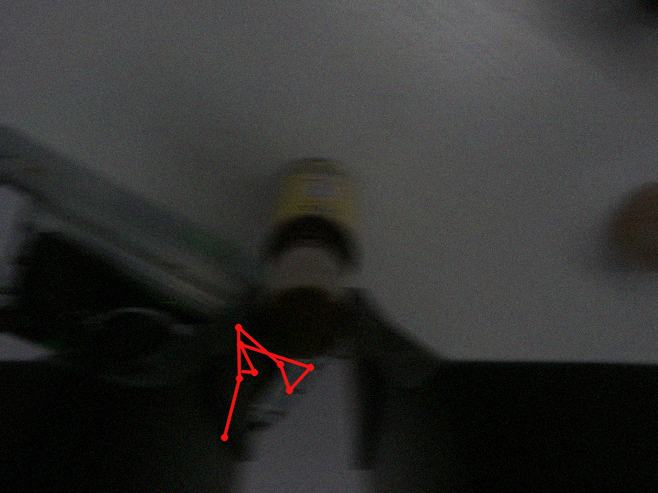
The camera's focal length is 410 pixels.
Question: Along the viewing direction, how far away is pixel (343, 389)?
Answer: 32.4 centimetres.

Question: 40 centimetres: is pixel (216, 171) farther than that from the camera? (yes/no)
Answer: No.

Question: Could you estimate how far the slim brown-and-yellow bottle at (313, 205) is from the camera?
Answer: 17.4 centimetres.

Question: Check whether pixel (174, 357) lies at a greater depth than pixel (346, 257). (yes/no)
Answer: No.

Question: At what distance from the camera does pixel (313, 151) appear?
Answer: 24.8 centimetres.

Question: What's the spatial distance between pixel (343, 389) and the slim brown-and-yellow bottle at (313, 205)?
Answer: 20.0 centimetres.

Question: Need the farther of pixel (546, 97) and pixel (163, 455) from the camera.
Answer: Pixel (546, 97).

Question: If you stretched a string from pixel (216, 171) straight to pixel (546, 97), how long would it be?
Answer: 20.2 centimetres.

